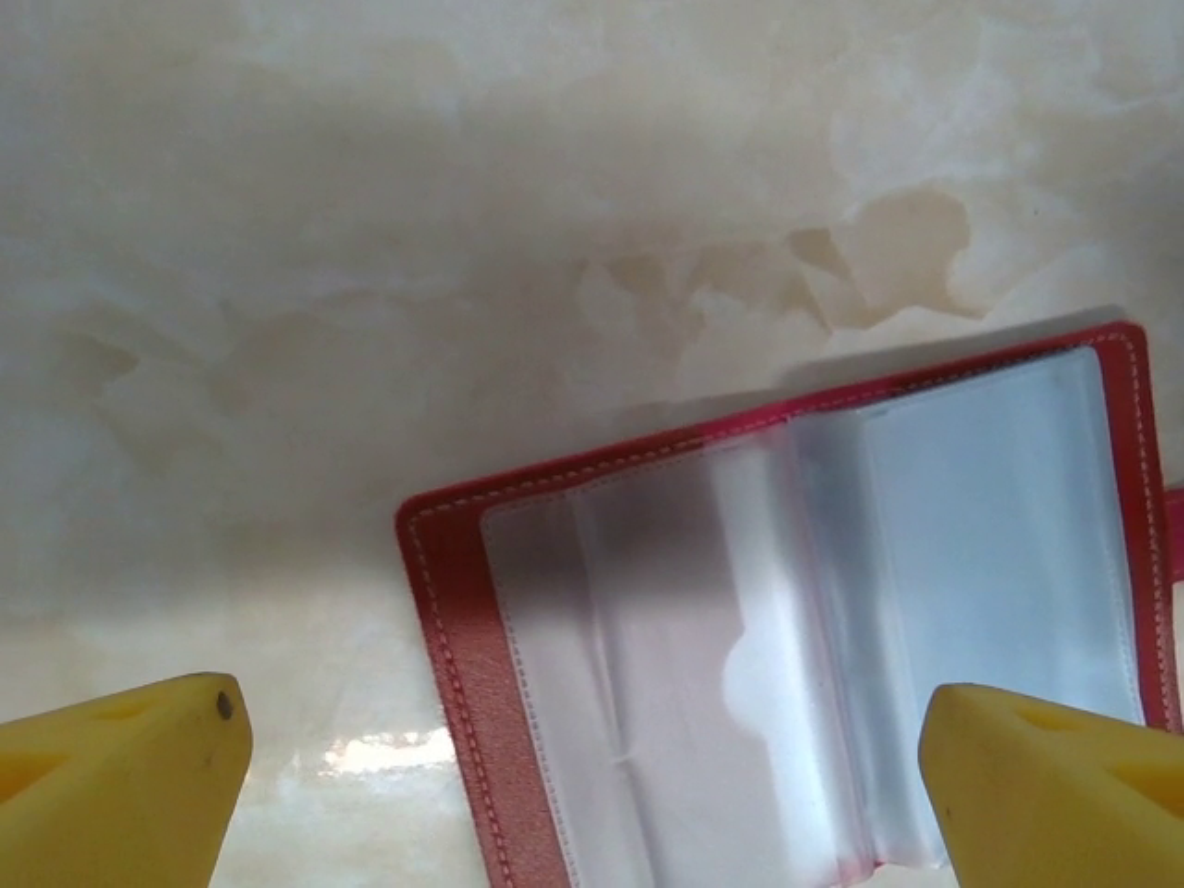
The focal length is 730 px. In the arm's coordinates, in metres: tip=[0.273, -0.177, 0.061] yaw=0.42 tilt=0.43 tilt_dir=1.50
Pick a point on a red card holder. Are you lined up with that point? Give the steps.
Red card holder: pixel (531, 846)
Spot straight below the gripper: (533, 610)
Offset right in the image ≈ 0.000 m
Offset up in the image ≈ -0.049 m
Image right, in the arm's axes = (cos(yaw), sin(yaw)) = (cos(0.42), sin(0.42)) = (0.913, 0.408)
Image up, in the arm's axes = (-sin(yaw), cos(yaw)) = (-0.408, 0.913)
Move = offset right * image right + offset up * image up = 0.000 * (0.913, 0.408) + (-0.049) * (-0.408, 0.913) = (0.020, -0.045) m
New position = tip + move = (0.273, -0.177) + (0.020, -0.045) = (0.293, -0.222) m
Length of the move = sqrt(0.020^2 + (-0.045)^2) = 0.049 m
Lined up (within 0.02 m)? 0.049 >= 0.02, so no
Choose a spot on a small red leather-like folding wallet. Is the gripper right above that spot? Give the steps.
Small red leather-like folding wallet: pixel (696, 629)
Spot straight below the gripper: (533, 610)
Offset right in the image ≈ 0.033 m
Offset up in the image ≈ -0.006 m
Image right, in the arm's axes = (cos(yaw), sin(yaw)) = (cos(0.42), sin(0.42)) = (0.913, 0.408)
Image up, in the arm's axes = (-sin(yaw), cos(yaw)) = (-0.408, 0.913)
Move = offset right * image right + offset up * image up = 0.033 * (0.913, 0.408) + (-0.006) * (-0.408, 0.913) = (0.033, 0.008) m
New position = tip + move = (0.273, -0.177) + (0.033, 0.008) = (0.306, -0.169) m
Length of the move = sqrt(0.033^2 + 0.008^2) = 0.034 m
Lined up (within 0.02 m)? 0.034 >= 0.02, so no
